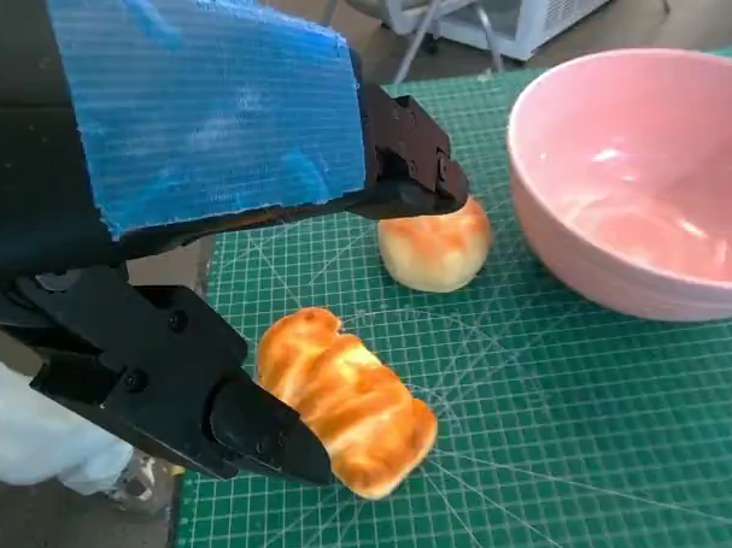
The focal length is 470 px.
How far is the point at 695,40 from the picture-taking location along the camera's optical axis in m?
1.514

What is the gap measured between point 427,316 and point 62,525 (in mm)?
996

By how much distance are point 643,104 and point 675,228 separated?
9.0 centimetres

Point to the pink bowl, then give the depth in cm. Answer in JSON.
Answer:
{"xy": [642, 180], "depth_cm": 34.7}

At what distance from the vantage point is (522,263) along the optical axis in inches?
13.10

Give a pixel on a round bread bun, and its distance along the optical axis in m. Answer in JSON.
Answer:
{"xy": [437, 249], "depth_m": 0.295}

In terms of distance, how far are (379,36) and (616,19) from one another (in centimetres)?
83.0

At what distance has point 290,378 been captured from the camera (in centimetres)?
25.2

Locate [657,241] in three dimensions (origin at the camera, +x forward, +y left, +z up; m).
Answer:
(0.327, -0.205, 0.023)

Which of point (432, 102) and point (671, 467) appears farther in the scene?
point (432, 102)

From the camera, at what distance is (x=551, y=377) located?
28.3cm

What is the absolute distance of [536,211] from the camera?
255 mm

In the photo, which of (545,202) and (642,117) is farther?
(642,117)

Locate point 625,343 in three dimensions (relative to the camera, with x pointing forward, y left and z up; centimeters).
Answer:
(29.2, -16.2, -4.4)

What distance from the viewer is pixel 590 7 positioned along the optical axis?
162.1 cm

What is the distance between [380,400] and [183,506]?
0.405 ft

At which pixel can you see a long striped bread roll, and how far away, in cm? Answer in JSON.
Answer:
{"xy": [346, 400], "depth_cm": 24.0}

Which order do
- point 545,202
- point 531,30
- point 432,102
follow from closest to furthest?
1. point 545,202
2. point 432,102
3. point 531,30

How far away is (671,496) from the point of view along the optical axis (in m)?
0.241

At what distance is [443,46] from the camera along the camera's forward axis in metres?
1.625
